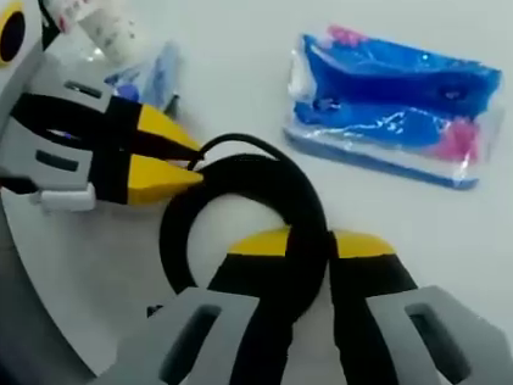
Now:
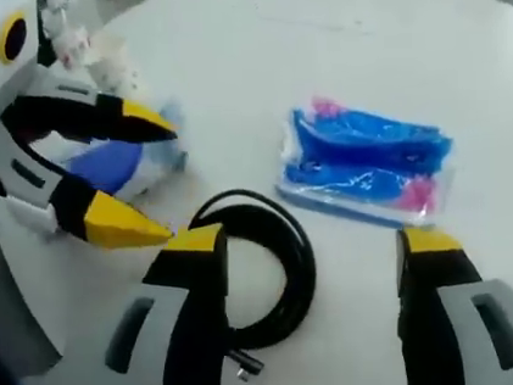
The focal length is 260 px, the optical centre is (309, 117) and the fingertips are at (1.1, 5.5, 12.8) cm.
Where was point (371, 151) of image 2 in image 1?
[401, 84]
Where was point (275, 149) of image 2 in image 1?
[283, 83]
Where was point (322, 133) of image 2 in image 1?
[340, 62]
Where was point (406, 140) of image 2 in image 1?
[444, 71]
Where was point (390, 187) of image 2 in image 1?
[426, 130]
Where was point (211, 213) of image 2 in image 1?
[210, 164]
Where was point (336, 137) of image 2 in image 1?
[358, 67]
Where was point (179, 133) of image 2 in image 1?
[175, 76]
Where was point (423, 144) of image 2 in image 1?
[465, 76]
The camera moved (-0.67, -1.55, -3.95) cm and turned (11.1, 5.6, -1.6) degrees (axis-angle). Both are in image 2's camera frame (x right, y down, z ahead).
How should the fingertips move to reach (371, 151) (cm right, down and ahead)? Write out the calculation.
In image 1: (401, 84)
Lens distortion: too large to triangulate
Depth ~ 20.1 cm
Right of the camera = (x - centre x) * depth / focal length = (371 - 309) * 20.1 / 260 = 4.8 cm
Down from the camera = (y - centre y) * depth / focal length = (151 - 117) * 20.1 / 260 = 2.6 cm
Offset = (right, down, depth) - fingertips = (4.8, 2.6, 20.1) - (1.1, 5.5, 12.8) = (3.7, -2.9, 7.3) cm
Between the fingers? no
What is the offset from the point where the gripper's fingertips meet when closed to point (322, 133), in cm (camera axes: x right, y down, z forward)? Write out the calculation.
In image 1: (340, 62)
Lens distortion: small
Without the rotation = (340, 62) rotated by (-11.1, -5.6, 1.6) degrees = (315, 114)
Shift in y = 114 - 133 = -19 px
Pixels from centre = 114 - 117 = -3 px
Depth = (focal length * move down - pixels from centre * move ahead) / shift = (260 * (-1.55) - (-3) * (-3.95)) / (-19) = (-403 - 11.85) / (-19) = -414.85 / (-19) = 21.8 cm
Right of the camera = (x - centre x) * depth / focal length = (322 - 309) * 21.8 / 260 = 1.1 cm
Down from the camera = (y - centre y) * depth / focal length = (133 - 117) * 21.8 / 260 = 1.3 cm
Offset = (right, down, depth) - fingertips = (1.1, 1.3, 21.8) - (1.1, 5.5, 12.8) = (0.0, -4.2, 9.0) cm
Between the fingers? no
